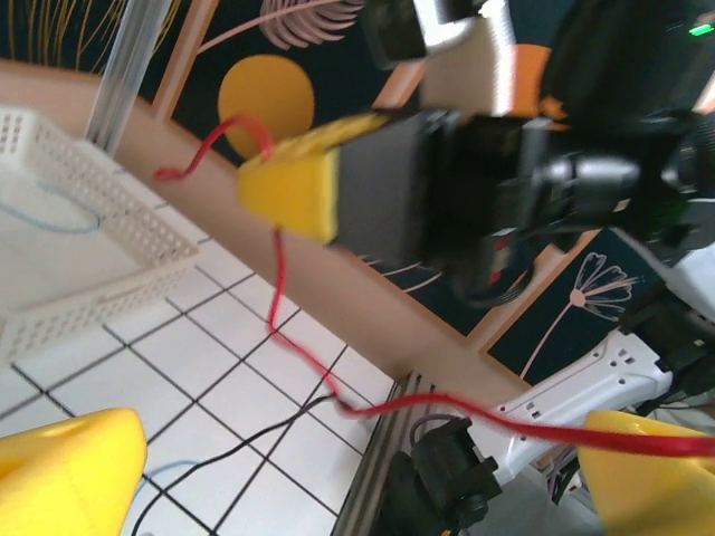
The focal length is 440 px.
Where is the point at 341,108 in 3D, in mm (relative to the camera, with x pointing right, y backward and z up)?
(-23, -712, 261)

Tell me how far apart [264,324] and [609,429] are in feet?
1.999

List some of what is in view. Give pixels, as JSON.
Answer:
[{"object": "red cable", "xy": [278, 292]}, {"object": "black cable", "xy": [265, 431]}]

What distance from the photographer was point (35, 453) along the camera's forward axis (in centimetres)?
7.1

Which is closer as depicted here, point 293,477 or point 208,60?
point 293,477

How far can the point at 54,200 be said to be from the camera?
0.609 meters

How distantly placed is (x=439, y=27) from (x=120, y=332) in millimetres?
479

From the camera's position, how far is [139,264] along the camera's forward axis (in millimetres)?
605

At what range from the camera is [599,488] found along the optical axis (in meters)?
0.088

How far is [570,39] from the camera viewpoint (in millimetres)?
204

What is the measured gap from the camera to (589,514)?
0.742m

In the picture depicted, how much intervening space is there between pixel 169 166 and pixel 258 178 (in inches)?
29.55

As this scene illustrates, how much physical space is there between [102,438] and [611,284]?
28.90 inches

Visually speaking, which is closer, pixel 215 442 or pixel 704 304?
pixel 704 304

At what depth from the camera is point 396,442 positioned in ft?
2.017

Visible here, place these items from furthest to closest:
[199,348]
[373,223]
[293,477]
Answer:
1. [199,348]
2. [293,477]
3. [373,223]

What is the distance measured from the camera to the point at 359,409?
62.9 centimetres

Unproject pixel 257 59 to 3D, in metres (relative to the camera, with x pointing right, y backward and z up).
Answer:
(-0.162, -0.727, 0.349)
